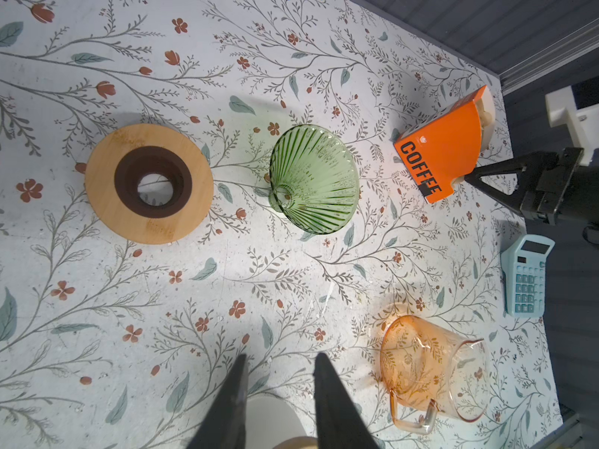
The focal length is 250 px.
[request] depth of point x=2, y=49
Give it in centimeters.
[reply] 18.8
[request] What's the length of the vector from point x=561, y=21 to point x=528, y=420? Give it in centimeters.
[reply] 72.7
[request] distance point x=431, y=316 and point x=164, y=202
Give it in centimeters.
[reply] 39.7
